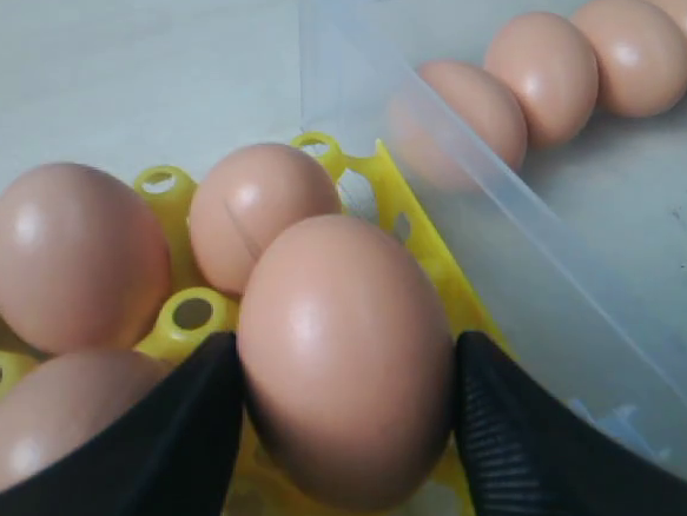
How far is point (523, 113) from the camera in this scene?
0.212m

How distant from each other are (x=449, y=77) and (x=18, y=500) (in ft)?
0.572

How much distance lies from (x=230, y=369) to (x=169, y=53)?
8.93 inches

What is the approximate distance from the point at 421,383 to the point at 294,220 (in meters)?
0.054

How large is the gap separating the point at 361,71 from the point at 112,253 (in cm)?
10.2

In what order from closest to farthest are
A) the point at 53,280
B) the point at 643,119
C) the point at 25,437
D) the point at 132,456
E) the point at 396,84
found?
the point at 132,456 → the point at 25,437 → the point at 53,280 → the point at 396,84 → the point at 643,119

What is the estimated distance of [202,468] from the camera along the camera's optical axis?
0.094 m

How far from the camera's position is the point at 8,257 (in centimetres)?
12.9

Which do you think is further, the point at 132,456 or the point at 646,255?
the point at 646,255

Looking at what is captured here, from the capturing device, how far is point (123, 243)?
0.142m

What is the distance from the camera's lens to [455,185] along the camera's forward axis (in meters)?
0.167

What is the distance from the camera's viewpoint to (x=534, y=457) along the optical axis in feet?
0.253

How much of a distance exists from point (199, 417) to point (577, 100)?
6.97 inches

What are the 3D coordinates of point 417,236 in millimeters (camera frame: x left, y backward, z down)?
(-22, -175, -7)

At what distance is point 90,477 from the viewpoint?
7.1cm

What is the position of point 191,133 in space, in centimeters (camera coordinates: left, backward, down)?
(6.7, -25.3, -5.5)

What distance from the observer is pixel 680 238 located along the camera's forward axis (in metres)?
0.214

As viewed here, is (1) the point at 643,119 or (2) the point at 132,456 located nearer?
(2) the point at 132,456

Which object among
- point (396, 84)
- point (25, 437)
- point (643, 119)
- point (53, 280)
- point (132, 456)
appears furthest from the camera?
point (643, 119)

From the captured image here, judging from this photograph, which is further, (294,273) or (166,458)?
(294,273)

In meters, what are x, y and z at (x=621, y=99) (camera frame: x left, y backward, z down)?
(-0.110, -0.229, -0.063)

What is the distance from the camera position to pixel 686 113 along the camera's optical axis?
25.6 centimetres

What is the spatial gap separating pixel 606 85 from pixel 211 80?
17.4cm
